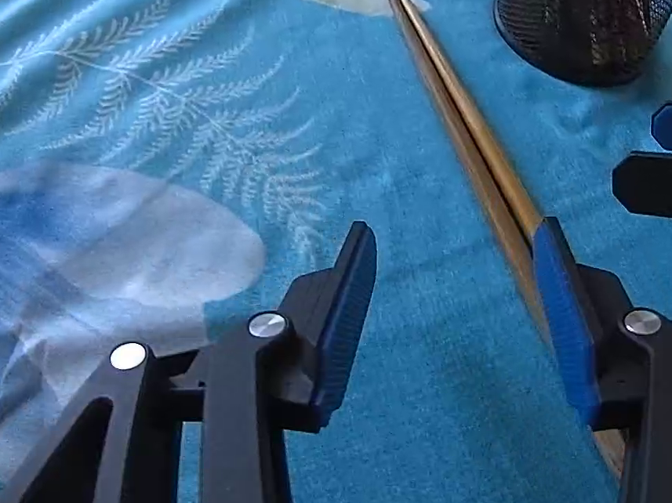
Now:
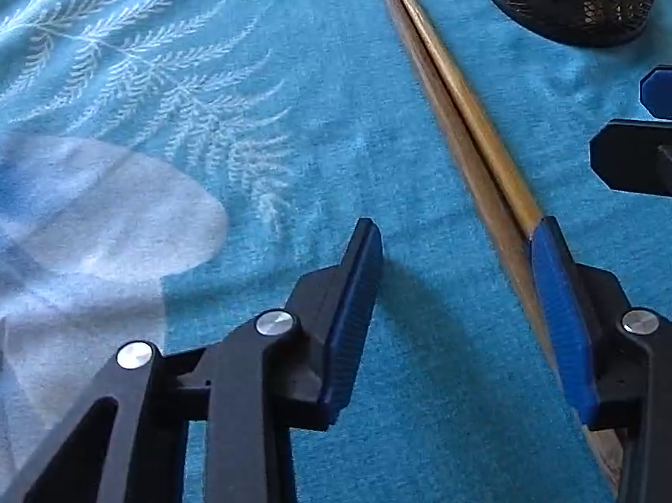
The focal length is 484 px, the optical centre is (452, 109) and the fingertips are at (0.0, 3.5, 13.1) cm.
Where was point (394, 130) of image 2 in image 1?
[419, 167]
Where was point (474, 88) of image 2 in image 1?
[492, 126]
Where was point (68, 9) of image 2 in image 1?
[94, 38]
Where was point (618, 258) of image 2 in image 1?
[626, 281]
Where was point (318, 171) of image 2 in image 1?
[349, 205]
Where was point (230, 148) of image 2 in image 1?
[264, 182]
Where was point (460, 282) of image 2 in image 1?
[482, 306]
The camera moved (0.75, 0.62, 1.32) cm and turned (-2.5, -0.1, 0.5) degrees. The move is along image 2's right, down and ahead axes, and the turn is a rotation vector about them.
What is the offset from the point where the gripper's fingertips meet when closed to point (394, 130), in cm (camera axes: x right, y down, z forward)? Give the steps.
Same point in image 1: (419, 167)
Lens distortion: small
Corrected for the turn = (419, 167) rotated by (2.5, 0.1, -0.5) degrees = (420, 146)
Shift in x = 420 − 394 = 26 px
Pixels from centre = 420 − 452 = -32 px
Depth = (focal length × move right − pixels from centre × move ahead) ÷ shift = (484 × 0.75 − (-32) × 1.32) ÷ 26 = (363 − (-42.24)) ÷ 26 = 405.24 ÷ 26 = 15.6 cm
Right of the camera = (x − centre x) × depth ÷ focal length = (394 − 452) × 15.6 ÷ 484 = -1.9 cm
Down from the camera = (y − centre y) × depth ÷ focal length = (130 − 109) × 15.6 ÷ 484 = 0.7 cm
From the fingertips = (right, down, depth) − fingertips = (-1.9, 0.7, 15.6) − (0.0, 3.5, 13.1) = (-1.9, -2.8, 2.5) cm
Would the fingertips close on that exact spot? no
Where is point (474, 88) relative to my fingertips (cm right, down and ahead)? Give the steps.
Same point in image 1: (492, 126)
Lens distortion: small
Corrected for the turn = (492, 126) rotated by (2.5, 0.1, -0.5) degrees = (493, 105)
Shift in x = 493 − 474 = 19 px
Pixels from centre = 493 − 452 = 41 px
Depth = (focal length × move right − pixels from centre × move ahead) ÷ shift = (484 × 0.75 − 41 × 1.32) ÷ 19 = (363 − 54.12) ÷ 19 = 308.88 ÷ 19 = 16.3 cm
Right of the camera = (x − centre x) × depth ÷ focal length = (474 − 452) × 16.3 ÷ 484 = 0.7 cm
Down from the camera = (y − centre y) × depth ÷ focal length = (88 − 109) × 16.3 ÷ 484 = -0.7 cm
From the fingertips = (right, down, depth) − fingertips = (0.7, -0.7, 16.3) − (0.0, 3.5, 13.1) = (0.7, -4.2, 3.2) cm
Would the fingertips close on that exact spot? no
